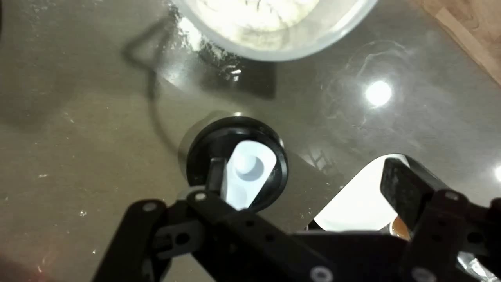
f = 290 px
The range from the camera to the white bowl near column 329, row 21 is 13.2 cm.
